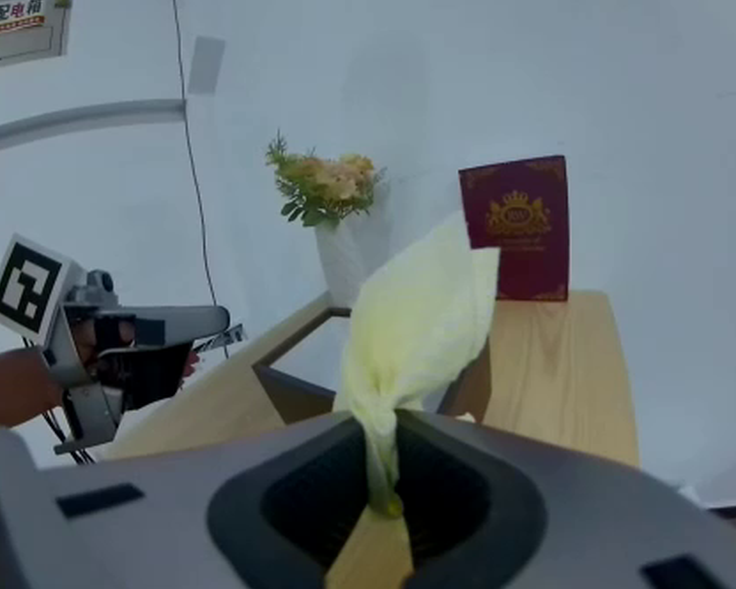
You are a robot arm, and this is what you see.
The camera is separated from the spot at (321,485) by 71 millimeters.
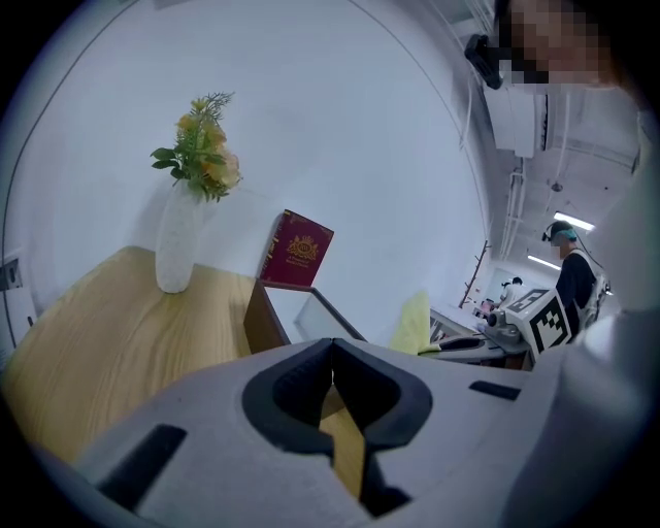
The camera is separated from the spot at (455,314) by 1063 millimeters.
